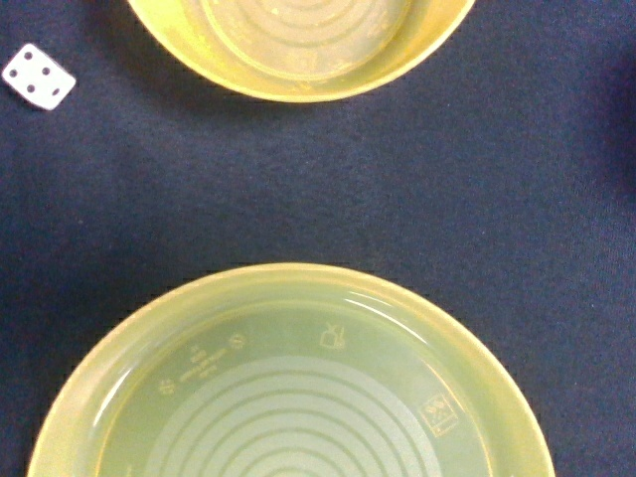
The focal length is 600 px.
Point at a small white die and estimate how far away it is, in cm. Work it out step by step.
Pixel: (39, 77)
Opposite edges: (22, 96), (53, 60)
Apparent span = sqrt((53 - 22)^2 + (96 - 60)^2) = 48 px
Physical span ≈ 1.8 cm
Depth = focal length * physical span / apparent span = 600 * 1.8 / 48 = 22.5 cm
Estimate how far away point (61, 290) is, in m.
0.232
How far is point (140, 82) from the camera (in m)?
0.232
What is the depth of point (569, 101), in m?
0.230
